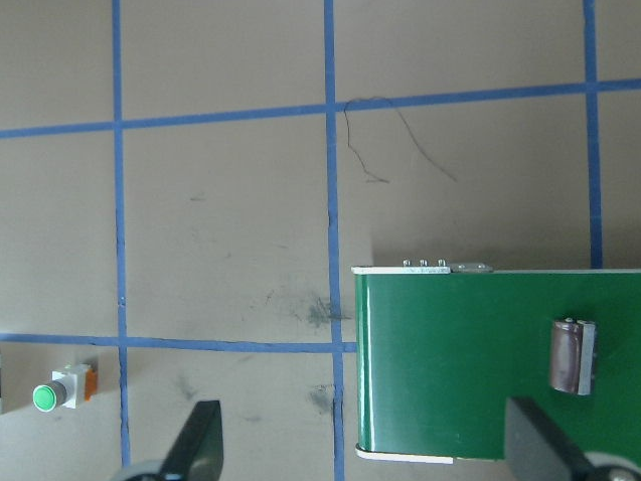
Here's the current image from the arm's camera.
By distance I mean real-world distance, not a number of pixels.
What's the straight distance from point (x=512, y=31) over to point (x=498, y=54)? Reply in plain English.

The Euclidean distance from point (x=512, y=31) to point (x=498, y=54) measures 2.5 centimeters.

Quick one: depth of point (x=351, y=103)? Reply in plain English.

Relative to the camera, point (x=351, y=103) sits at a depth of 46.5 centimeters.

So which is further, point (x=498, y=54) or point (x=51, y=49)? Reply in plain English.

Given point (x=498, y=54) and point (x=51, y=49), the farther one from the lens is point (x=51, y=49).

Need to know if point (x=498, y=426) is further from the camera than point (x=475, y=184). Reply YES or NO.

NO

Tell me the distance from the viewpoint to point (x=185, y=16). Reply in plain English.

The distance from the camera to point (x=185, y=16) is 50.0 centimeters.

